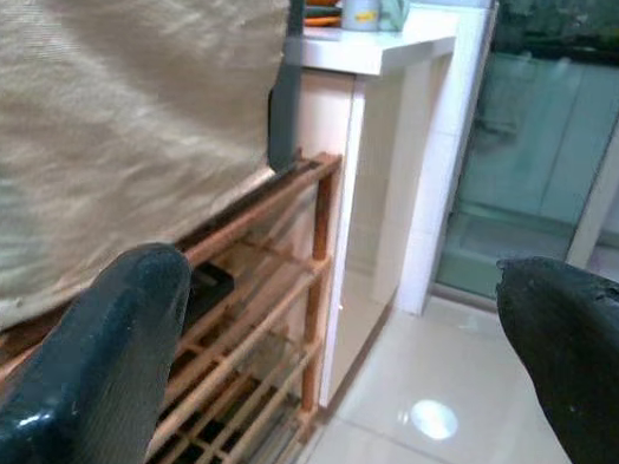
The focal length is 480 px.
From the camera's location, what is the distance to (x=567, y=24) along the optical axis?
1.084 metres

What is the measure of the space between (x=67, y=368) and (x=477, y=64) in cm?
113.6

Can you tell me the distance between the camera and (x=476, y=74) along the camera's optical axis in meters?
1.071

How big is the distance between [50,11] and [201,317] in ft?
1.169

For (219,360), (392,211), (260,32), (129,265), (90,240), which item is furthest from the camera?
(392,211)

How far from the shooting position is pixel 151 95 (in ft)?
1.256

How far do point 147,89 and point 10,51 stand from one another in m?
0.107

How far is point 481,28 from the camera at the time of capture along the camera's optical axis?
3.326ft

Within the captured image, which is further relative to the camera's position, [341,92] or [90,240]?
[341,92]

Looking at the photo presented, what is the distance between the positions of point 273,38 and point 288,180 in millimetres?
223

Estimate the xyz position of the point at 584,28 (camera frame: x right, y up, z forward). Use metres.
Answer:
(0.620, 0.459, 1.074)

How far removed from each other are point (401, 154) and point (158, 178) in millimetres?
642

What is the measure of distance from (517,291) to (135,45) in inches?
13.68

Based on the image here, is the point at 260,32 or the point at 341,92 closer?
the point at 260,32

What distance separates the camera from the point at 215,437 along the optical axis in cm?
76.6

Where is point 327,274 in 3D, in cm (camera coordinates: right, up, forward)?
(3.3, -7.6, 86.5)

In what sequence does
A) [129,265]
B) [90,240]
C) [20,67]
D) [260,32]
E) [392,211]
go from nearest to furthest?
[129,265] → [20,67] → [90,240] → [260,32] → [392,211]

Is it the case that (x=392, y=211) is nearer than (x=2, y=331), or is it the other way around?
(x=2, y=331)

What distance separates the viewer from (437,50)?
949 mm

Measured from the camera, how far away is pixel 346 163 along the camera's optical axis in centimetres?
77.4

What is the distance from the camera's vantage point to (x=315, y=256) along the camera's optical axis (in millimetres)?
844

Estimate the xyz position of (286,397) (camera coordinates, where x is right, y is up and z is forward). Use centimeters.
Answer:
(-4.7, -33.4, 97.1)

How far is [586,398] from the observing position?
0.075 meters
